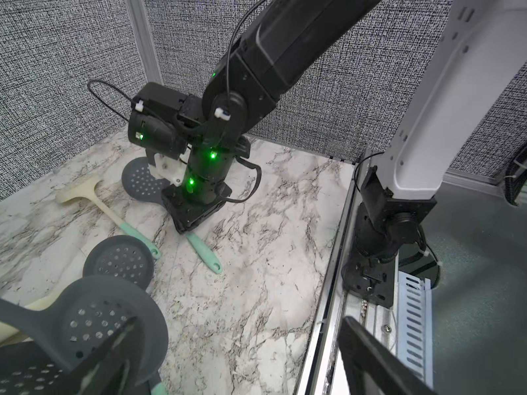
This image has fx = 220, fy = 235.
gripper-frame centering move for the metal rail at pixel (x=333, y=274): right 16.3 centimeters; down 18.2 centimeters
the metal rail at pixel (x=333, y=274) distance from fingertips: 32.8 centimeters
